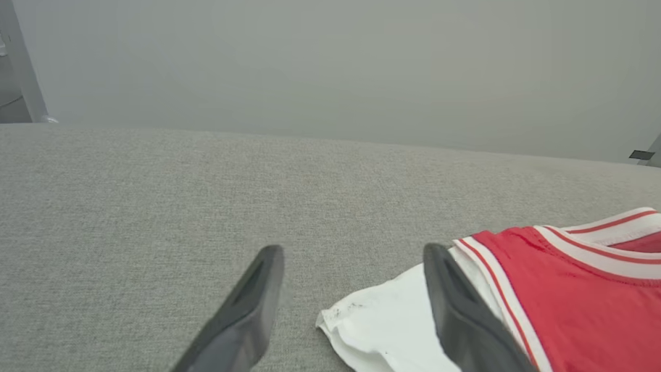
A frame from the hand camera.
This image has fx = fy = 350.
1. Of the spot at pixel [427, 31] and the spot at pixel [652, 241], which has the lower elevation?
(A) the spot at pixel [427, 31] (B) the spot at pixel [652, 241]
(B)
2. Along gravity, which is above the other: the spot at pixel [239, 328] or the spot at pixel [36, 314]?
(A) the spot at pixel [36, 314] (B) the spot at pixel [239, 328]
(B)
